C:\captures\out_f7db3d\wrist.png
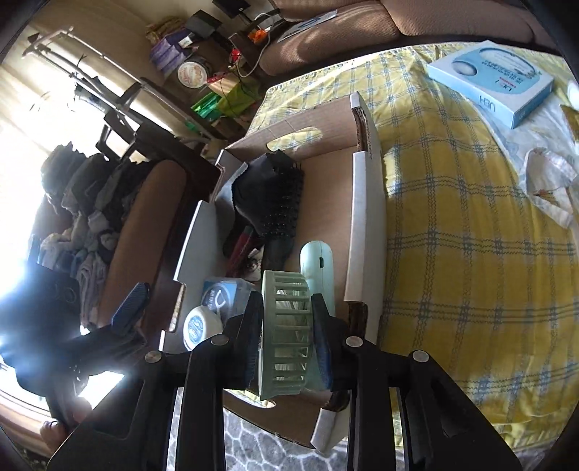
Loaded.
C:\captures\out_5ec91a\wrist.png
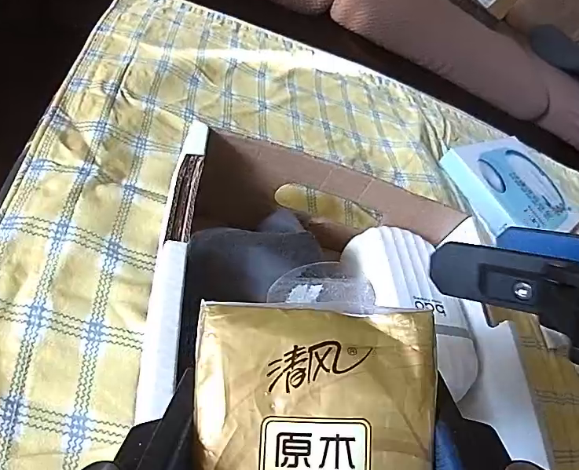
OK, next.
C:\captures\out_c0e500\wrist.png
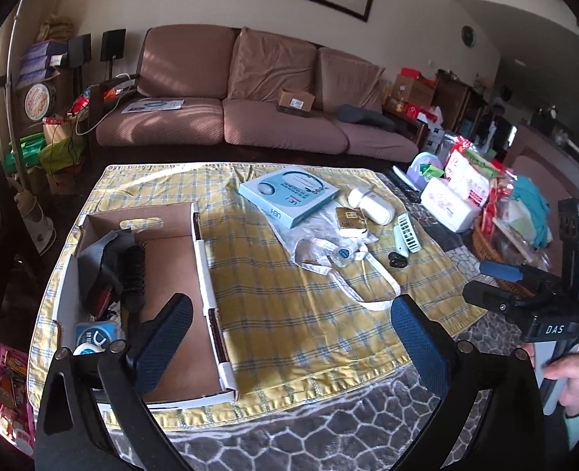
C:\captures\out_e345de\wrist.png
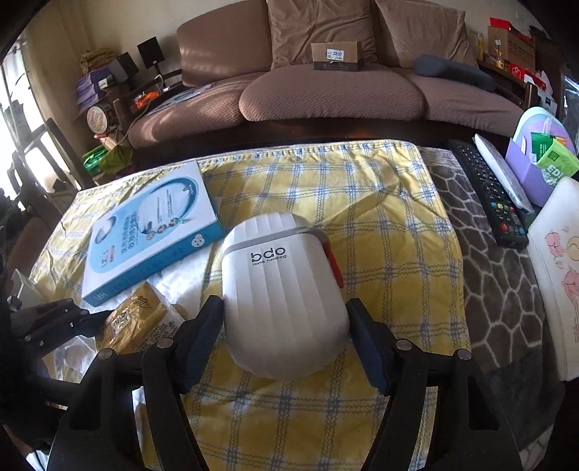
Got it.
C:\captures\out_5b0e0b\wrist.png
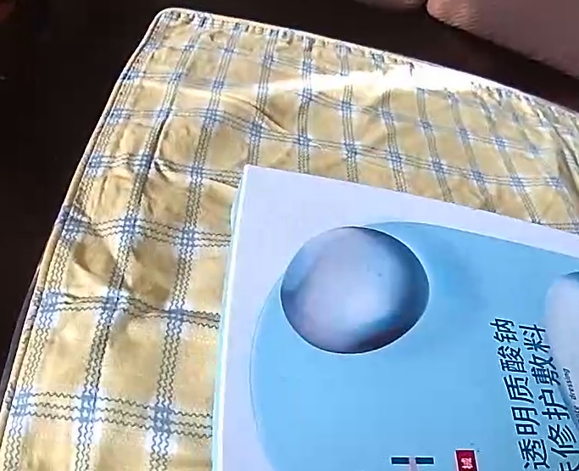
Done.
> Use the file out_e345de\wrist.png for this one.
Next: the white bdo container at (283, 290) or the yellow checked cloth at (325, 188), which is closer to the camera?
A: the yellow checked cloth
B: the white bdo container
B
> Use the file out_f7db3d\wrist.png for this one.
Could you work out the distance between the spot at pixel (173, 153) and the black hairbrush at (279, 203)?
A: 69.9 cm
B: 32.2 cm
A
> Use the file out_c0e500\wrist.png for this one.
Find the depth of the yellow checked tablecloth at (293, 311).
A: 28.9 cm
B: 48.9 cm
A
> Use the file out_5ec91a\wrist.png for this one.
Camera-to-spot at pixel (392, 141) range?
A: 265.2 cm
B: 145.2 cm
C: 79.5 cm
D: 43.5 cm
D
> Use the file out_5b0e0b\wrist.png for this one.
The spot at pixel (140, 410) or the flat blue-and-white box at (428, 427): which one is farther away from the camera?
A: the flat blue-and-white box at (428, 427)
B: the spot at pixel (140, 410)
B
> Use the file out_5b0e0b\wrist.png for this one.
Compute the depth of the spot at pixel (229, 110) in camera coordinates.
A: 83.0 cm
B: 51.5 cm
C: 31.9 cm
C
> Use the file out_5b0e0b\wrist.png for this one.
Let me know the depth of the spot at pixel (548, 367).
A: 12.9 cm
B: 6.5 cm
A
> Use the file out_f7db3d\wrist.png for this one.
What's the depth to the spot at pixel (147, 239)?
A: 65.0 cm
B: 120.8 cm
A
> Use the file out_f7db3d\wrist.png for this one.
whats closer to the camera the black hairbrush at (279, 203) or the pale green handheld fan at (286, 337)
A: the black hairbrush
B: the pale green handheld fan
B
